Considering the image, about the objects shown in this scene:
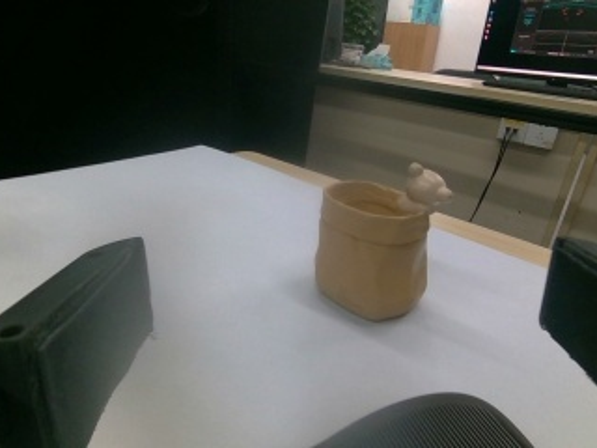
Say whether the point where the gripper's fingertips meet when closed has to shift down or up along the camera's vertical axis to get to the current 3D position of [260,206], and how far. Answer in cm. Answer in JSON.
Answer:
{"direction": "up", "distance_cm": 2.6}

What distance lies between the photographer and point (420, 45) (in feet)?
11.334

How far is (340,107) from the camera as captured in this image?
174.2 centimetres

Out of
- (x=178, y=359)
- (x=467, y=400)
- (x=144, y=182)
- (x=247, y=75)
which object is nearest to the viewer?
(x=467, y=400)

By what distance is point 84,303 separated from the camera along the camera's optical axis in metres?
0.066

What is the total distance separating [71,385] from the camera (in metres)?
0.062

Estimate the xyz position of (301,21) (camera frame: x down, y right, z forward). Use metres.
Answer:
(-0.647, 0.010, 1.290)

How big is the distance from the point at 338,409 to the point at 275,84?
4.324 ft

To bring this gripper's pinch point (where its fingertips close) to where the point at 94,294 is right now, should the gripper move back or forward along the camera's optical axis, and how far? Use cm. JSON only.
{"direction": "back", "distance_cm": 4.4}

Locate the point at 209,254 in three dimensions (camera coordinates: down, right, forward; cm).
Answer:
(2.7, -7.6, 35.2)

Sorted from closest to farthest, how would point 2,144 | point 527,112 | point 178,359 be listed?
point 178,359, point 2,144, point 527,112

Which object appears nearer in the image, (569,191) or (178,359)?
(178,359)

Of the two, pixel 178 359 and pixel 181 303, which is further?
pixel 181 303

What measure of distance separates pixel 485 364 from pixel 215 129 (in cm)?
141.7

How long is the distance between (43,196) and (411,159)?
54.38 inches

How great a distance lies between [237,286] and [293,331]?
0.215ft

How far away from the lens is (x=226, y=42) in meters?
1.389

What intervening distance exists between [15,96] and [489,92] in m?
1.344

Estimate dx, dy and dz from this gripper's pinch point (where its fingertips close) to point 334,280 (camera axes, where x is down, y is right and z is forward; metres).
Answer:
(0.034, 0.014, 0.176)

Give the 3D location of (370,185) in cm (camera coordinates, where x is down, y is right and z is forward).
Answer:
(-3.0, 5.7, 31.8)

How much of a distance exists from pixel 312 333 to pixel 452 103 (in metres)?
1.333

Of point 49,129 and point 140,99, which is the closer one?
point 49,129

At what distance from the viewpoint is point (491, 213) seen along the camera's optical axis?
1.455 meters

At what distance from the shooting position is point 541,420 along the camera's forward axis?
21.2cm

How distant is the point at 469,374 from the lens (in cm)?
24.1

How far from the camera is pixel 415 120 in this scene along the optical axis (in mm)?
1540

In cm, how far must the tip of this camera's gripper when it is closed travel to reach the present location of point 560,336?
5.5
